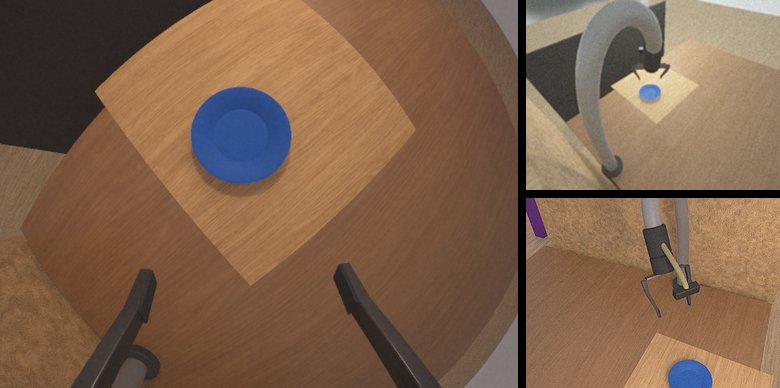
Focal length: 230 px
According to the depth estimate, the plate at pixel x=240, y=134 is 32.0 centimeters from the camera.
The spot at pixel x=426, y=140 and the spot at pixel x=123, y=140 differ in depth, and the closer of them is the spot at pixel x=123, y=140.
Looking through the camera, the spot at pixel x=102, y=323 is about 31.3 centimeters away.
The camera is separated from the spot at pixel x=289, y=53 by 32.5 centimeters.
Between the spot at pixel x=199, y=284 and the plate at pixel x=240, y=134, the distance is 23.7 centimeters.
